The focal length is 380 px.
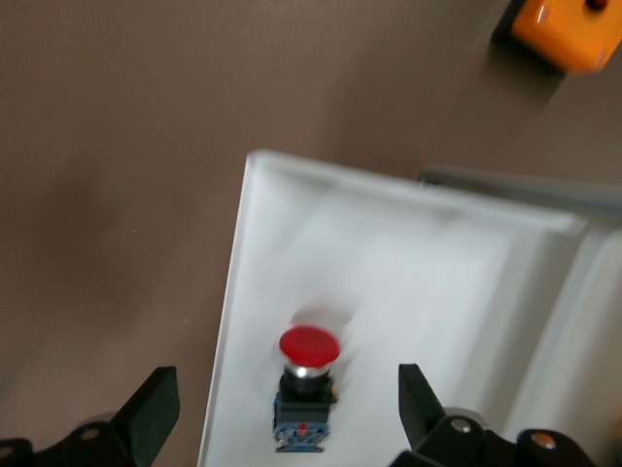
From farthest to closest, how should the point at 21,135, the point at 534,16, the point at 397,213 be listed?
1. the point at 21,135
2. the point at 534,16
3. the point at 397,213

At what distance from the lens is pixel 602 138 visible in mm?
400

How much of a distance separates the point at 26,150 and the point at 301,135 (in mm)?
259

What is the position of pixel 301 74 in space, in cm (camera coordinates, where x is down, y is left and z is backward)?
(-15.2, 1.1, -35.5)

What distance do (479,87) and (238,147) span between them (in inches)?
9.71

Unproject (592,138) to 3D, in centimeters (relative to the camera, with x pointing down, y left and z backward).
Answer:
(-10.3, -29.9, -39.9)

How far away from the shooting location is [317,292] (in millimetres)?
258

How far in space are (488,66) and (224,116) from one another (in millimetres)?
262

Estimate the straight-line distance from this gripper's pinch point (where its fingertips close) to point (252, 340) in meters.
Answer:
0.11

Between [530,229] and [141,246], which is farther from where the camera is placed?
[141,246]

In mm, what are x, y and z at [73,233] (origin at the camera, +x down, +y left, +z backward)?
(-2, 241, -376)

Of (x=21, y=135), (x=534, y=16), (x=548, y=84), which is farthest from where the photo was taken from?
(x=548, y=84)

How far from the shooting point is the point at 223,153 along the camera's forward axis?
369 mm

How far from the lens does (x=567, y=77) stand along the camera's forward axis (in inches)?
14.74

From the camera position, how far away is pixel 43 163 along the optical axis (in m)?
0.35

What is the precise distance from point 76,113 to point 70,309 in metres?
0.20

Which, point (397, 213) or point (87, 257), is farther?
point (87, 257)

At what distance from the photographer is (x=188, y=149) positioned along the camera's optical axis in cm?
36.4

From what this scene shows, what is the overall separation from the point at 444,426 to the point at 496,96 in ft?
1.19

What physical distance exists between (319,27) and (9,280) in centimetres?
40.0

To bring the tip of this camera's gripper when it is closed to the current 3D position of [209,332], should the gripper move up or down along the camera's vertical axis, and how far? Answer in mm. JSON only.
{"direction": "down", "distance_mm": 50}

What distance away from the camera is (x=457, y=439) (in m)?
0.10

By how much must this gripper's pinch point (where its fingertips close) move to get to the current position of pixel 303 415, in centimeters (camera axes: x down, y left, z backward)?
(7.3, -0.4, -11.1)

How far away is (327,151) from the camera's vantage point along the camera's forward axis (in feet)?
1.24

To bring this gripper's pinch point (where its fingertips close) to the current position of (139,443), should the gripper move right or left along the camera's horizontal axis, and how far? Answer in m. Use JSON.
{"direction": "left", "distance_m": 0.043}

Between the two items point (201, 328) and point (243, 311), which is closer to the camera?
point (243, 311)

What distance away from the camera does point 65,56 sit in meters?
0.33
